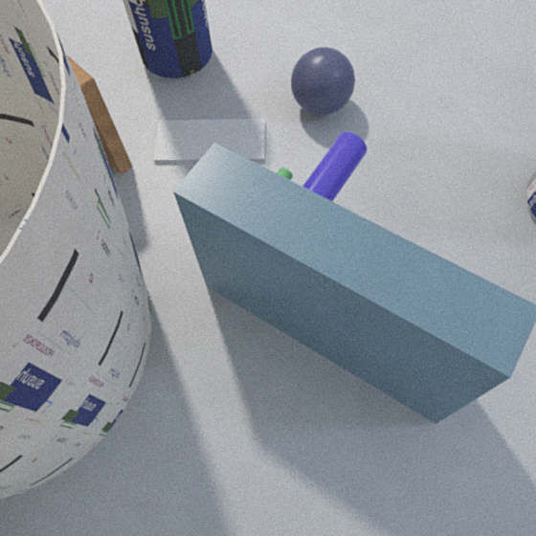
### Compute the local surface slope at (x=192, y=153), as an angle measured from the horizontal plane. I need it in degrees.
0

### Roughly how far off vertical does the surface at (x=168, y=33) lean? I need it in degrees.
0

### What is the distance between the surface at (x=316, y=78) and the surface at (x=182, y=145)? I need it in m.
0.098

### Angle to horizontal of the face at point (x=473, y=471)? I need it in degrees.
0

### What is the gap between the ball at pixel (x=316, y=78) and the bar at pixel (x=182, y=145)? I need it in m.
0.024

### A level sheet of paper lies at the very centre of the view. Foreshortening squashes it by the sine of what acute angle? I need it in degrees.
64

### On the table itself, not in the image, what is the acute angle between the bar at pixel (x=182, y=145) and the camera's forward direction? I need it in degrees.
86

